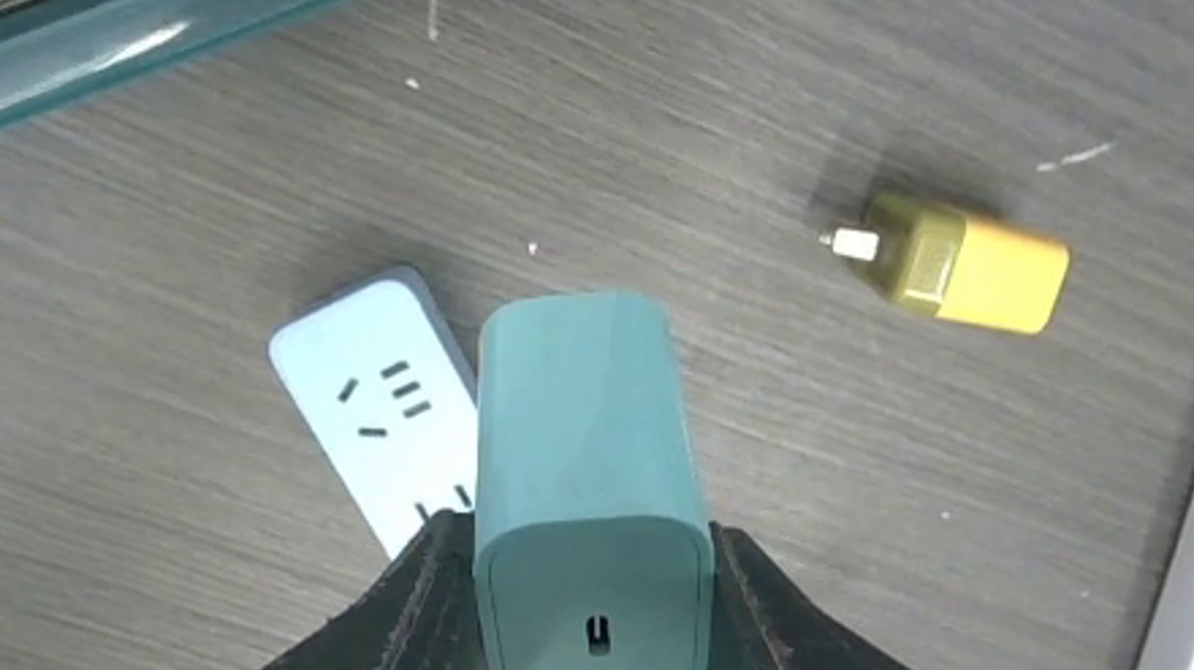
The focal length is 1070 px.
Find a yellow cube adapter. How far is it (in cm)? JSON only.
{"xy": [945, 261], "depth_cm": 27.3}
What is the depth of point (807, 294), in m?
0.317
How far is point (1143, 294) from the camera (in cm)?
32.4
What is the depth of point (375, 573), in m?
0.339
